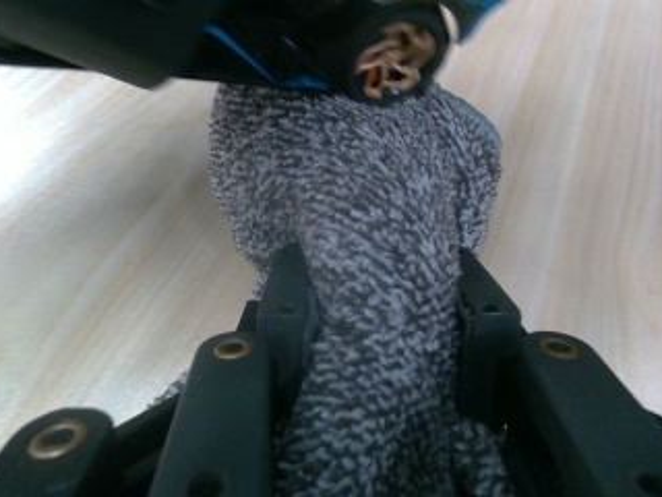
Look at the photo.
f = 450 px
Q1. Distance of the spot at pixel [207, 210] from camera < 20 centimeters?
A1. yes

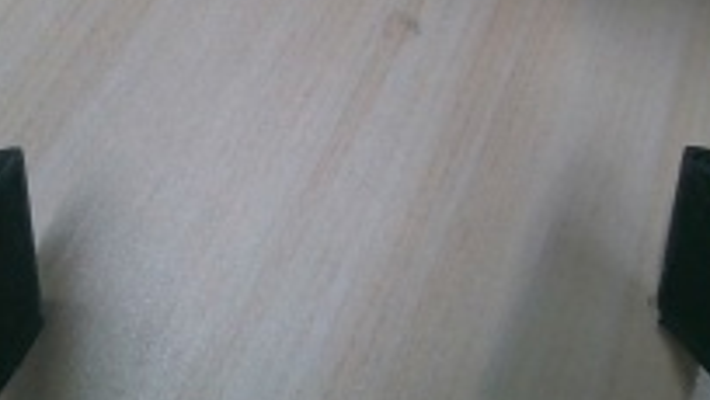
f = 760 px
Q2. Distance of the spot at pixel [92, 161] from camera < 4.7 centimeters?
A2. no

